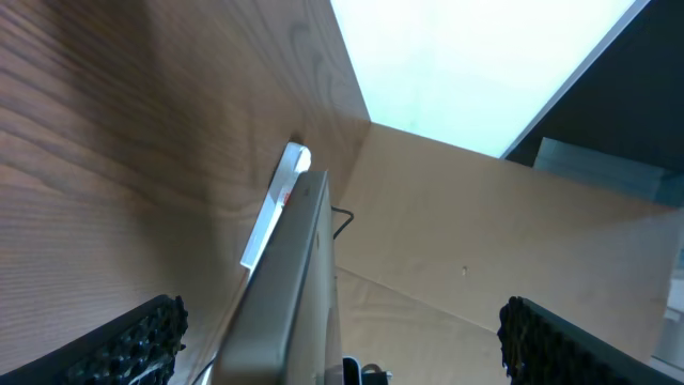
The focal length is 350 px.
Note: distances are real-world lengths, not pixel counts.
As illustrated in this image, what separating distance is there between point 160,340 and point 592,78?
28.34 inches

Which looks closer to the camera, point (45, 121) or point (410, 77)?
point (45, 121)

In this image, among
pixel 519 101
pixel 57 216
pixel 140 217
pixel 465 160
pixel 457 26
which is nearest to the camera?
pixel 57 216

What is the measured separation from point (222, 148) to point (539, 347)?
0.374 metres

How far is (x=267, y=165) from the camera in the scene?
0.510 m

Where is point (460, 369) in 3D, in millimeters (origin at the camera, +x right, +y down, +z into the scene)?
(271, 415, 811)

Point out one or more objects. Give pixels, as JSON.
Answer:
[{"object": "phone", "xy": [275, 204]}]

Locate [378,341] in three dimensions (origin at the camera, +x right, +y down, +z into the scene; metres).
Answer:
(0.085, 0.373, 0.869)

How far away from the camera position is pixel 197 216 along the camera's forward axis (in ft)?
1.291

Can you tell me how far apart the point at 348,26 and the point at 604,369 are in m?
0.592

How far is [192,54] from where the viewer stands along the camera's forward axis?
306 millimetres

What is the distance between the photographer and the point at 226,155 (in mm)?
404

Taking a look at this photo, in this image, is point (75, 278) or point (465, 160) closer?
point (75, 278)

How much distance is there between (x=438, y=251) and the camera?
0.876 meters

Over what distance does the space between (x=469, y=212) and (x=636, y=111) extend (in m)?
0.385

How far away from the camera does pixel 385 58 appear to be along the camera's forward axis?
62.7 cm

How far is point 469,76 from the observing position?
22.84 inches

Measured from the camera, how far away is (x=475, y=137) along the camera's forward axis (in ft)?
2.710
